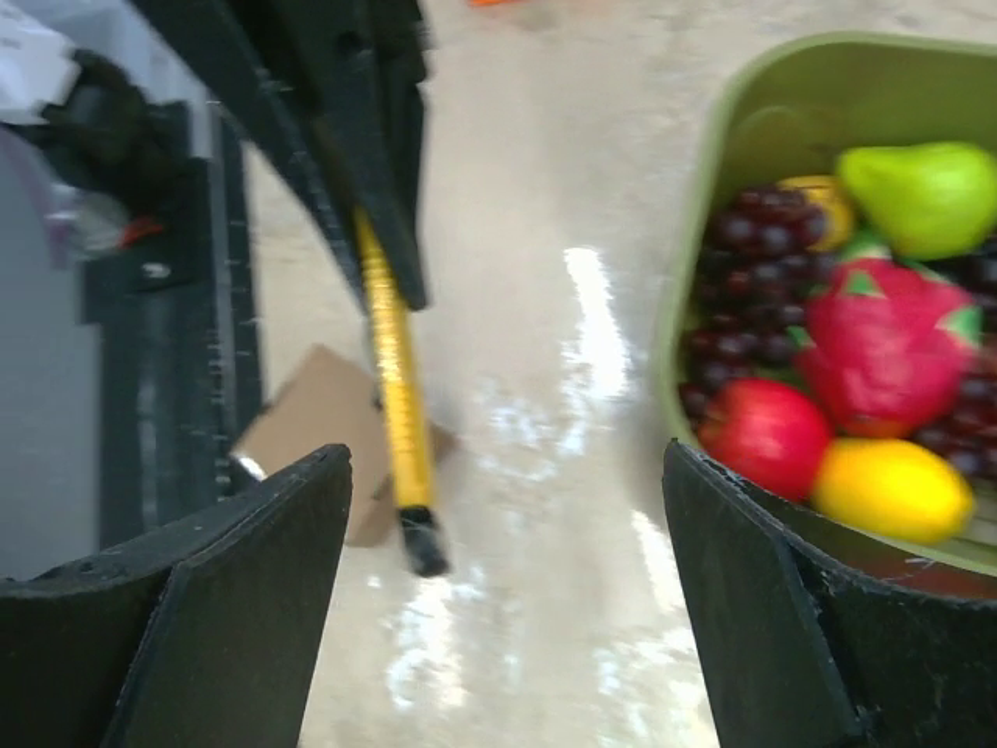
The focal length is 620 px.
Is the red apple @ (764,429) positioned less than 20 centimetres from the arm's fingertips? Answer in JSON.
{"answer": false}
